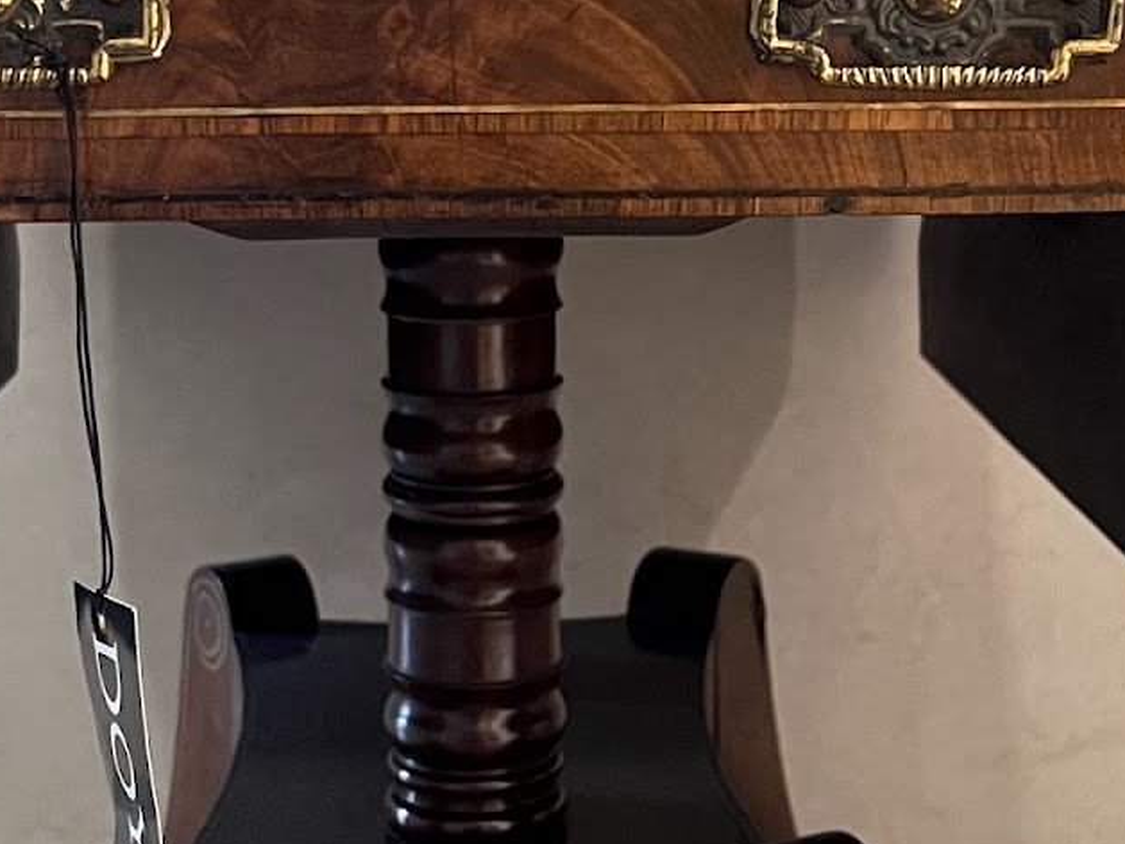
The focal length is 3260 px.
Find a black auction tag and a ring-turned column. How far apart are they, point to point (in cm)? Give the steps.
Black auction tag: pixel (129, 821), depth ~ 91.1 cm
Ring-turned column: pixel (473, 535), depth ~ 113.3 cm
Gap across the image ~ 11.3 cm
Depth gap = 113.3 - 91.1 = 22.2 cm
Straight-line distance = sqrt(gap across the image**2 + depth gap**2) = sqrt(11.3**2 + 22.2**2) = 24.9 cm
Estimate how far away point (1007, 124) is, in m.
0.85
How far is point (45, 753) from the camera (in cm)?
148.4
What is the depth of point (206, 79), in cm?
85.0
